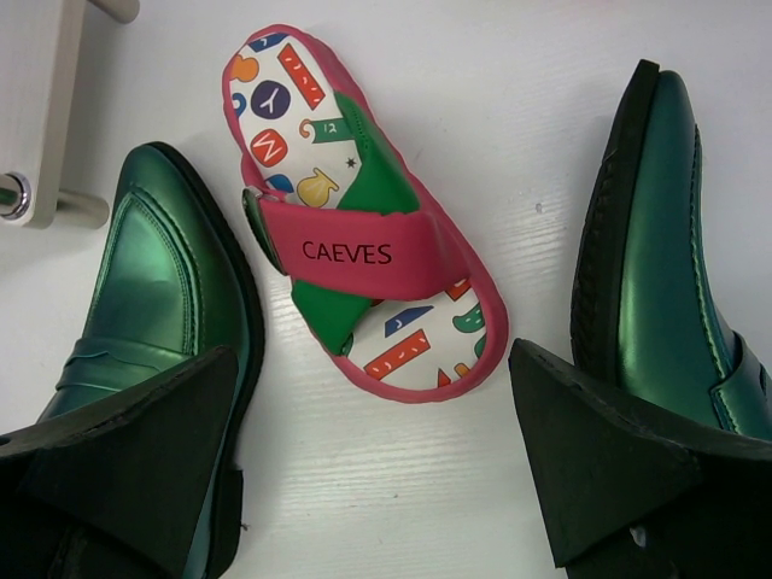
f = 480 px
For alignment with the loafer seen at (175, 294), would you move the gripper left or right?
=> left
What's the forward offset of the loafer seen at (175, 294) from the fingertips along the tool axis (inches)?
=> around 4.1in
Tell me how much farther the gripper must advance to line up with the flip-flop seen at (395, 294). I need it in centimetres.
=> around 6.4cm
